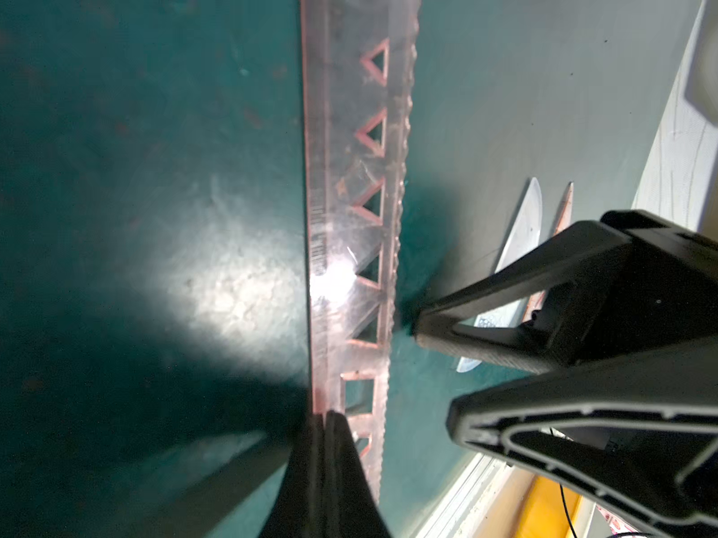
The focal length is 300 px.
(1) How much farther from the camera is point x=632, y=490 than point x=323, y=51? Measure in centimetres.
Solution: The depth of point x=632, y=490 exceeds that of point x=323, y=51 by 4.0 cm.
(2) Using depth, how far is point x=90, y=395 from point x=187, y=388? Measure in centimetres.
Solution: The segment joining point x=90, y=395 and point x=187, y=388 has a length of 1.7 cm.
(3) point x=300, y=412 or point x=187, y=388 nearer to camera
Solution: Between point x=300, y=412 and point x=187, y=388, the lens is nearest to point x=187, y=388.
